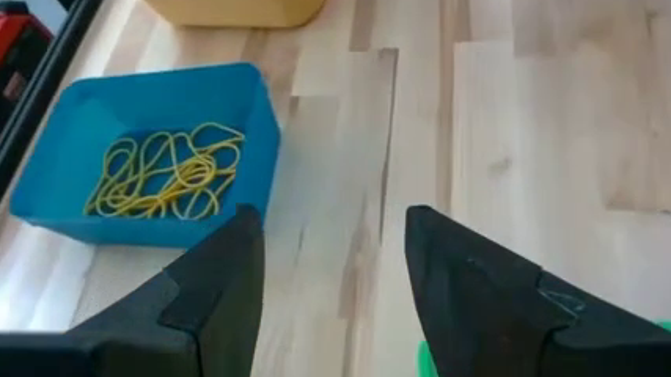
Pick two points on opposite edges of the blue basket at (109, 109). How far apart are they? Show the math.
True size ~ 13.8 cm
Edge pixels: (134, 74), (152, 246)
Size in the image = sqrt((152 - 134)**2 + (246 - 74)**2) = 173 px
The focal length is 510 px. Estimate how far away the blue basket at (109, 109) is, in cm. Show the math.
Distance = focal length * true size / size in the image = 510 * 13.8 / 173 = 40.7 cm
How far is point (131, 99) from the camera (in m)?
0.428
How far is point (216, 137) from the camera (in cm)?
42.6
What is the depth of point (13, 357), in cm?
3.5
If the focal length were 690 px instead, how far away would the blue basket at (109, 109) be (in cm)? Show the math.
Distance = focal length * true size / size in the image = 690 * 13.8 / 173 = 55.0 cm
